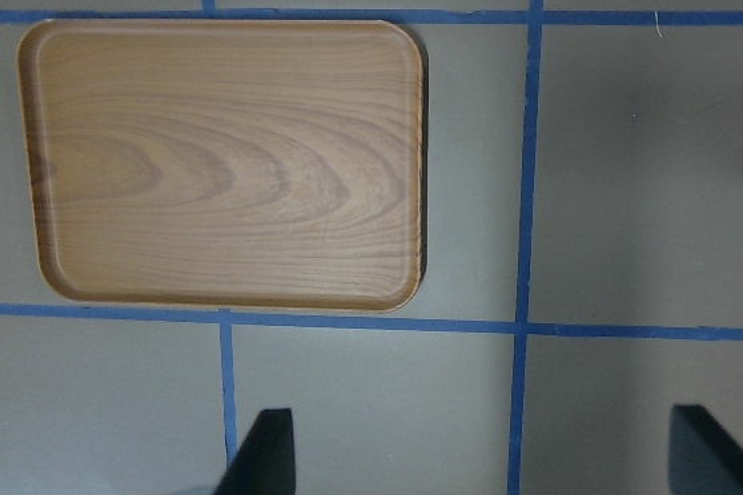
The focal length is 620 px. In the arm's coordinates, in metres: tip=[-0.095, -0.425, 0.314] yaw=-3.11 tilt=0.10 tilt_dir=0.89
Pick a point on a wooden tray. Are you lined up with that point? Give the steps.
Wooden tray: pixel (220, 161)
Going straight down, the gripper lands at: (474, 198)
Error right in the picture ~ -0.198 m
Error up in the picture ~ 0.029 m
Picture right, in the arm's axes = (cos(yaw), sin(yaw)) = (cos(-3.11), sin(-3.11)) = (-1.000, -0.032)
Picture up, in the arm's axes = (-sin(yaw), cos(yaw)) = (0.032, -1.000)
Move = error right * picture right + error up * picture up = -0.198 * (-1.000, -0.032) + 0.029 * (0.032, -1.000) = (0.199, -0.023) m
Goal = tip + move = (-0.095, -0.425) + (0.199, -0.023) = (0.104, -0.448) m
Distance to move = sqrt(0.199**2 + (-0.023)**2) = 0.200 m
Lined up (within 0.02 m)? 0.200 >= 0.02, so no
